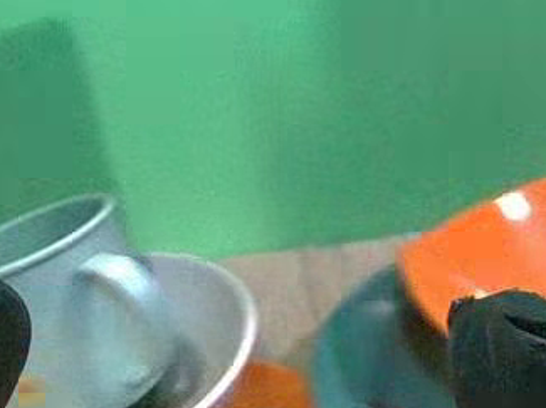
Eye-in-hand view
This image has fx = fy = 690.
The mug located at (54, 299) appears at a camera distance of 0.25 m.
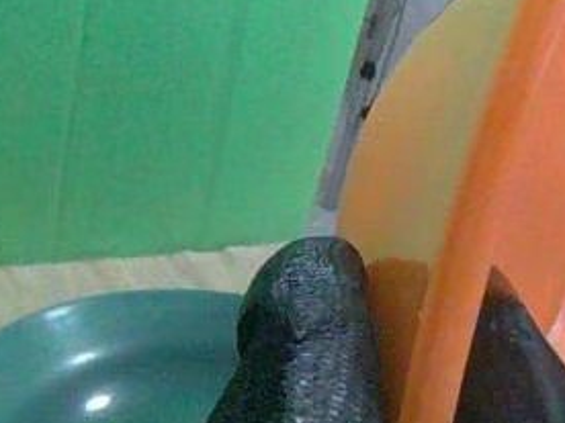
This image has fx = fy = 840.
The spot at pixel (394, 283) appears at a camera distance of 0.07 m.
